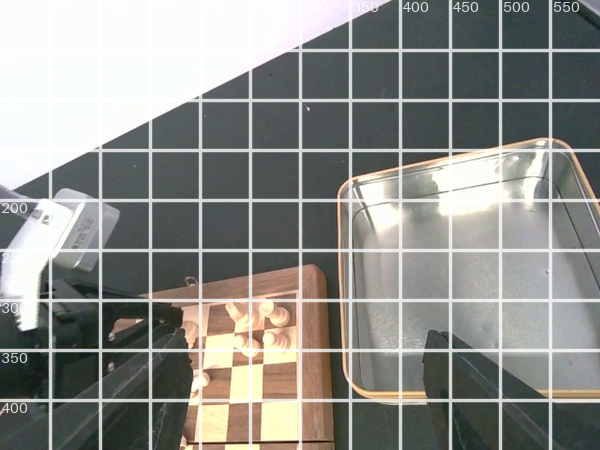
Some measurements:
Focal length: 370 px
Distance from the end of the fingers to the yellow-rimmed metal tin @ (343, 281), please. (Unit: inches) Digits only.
7.8
